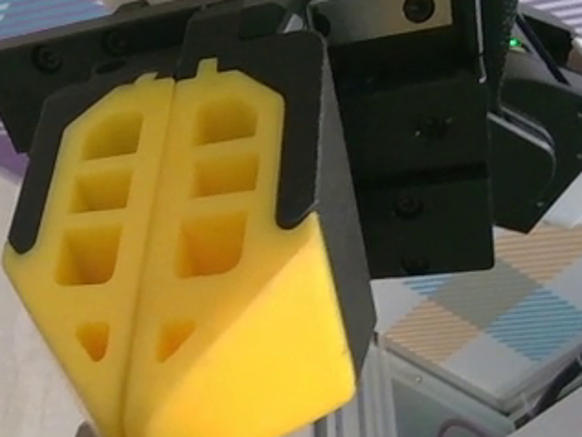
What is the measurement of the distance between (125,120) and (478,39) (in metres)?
0.071

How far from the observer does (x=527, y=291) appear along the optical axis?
2.687 ft

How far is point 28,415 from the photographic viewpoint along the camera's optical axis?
0.499 meters

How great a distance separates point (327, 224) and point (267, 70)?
30 millimetres

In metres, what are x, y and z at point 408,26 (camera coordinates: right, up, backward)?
(0.022, 0.037, -0.145)

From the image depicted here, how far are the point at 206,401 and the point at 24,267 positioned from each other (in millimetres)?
36

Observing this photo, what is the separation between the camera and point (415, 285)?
81.3cm

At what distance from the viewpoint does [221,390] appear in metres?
0.093

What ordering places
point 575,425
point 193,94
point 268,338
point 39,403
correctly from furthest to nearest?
point 39,403
point 575,425
point 193,94
point 268,338

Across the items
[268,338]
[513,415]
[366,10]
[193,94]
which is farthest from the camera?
[513,415]

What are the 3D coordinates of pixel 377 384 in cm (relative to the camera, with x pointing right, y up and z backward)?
(9.3, -18.1, -78.7)

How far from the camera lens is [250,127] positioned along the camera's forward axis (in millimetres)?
115

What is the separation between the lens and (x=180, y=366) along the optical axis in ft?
0.293

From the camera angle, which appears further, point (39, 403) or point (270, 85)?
point (39, 403)

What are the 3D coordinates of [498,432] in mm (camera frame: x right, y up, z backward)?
(246, -255, -870)

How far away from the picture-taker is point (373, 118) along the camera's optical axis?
0.485ft

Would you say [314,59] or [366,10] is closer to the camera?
[314,59]

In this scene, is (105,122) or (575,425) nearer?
(105,122)

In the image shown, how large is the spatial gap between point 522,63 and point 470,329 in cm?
65.4

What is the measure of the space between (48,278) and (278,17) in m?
0.058

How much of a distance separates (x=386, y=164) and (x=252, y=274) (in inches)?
2.64

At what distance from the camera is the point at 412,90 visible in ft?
0.474

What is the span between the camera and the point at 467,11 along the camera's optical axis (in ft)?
0.469
